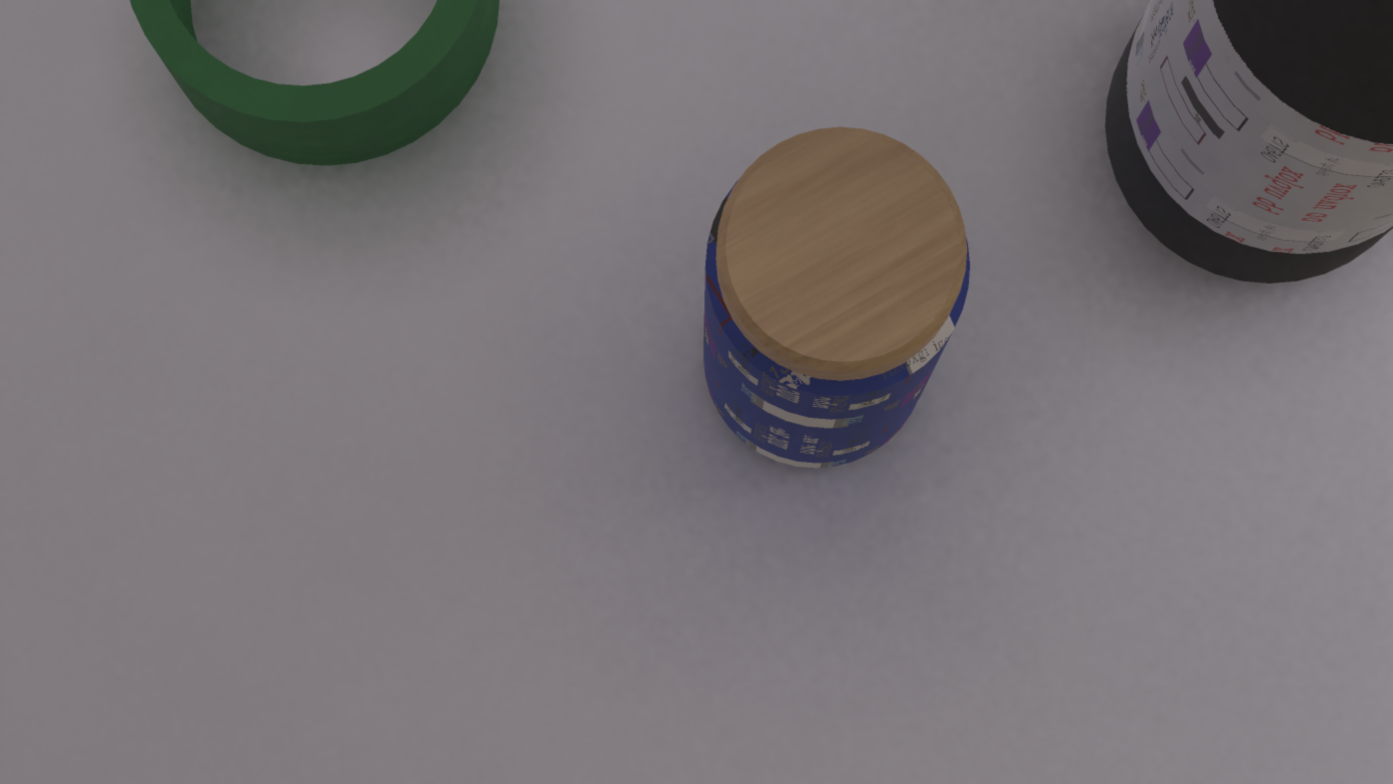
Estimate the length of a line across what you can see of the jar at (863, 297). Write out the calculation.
Actual span ≈ 6.0 cm
Edges: (704, 294), (964, 300)
Span in the image = √((964 − 704)² + (300 − 294)²) = 260 px
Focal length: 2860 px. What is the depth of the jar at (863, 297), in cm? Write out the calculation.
Distance = focal length × actual span ÷ span in the image = 2860 × 6.0 ÷ 260 = 66.0 cm
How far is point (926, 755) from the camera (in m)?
0.760
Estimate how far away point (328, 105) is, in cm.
73.9
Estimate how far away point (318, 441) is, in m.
0.773
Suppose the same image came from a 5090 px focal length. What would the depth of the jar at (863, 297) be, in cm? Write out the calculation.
Distance = focal length × actual span ÷ span in the image = 5090 × 6.0 ÷ 260 = 117.5 cm
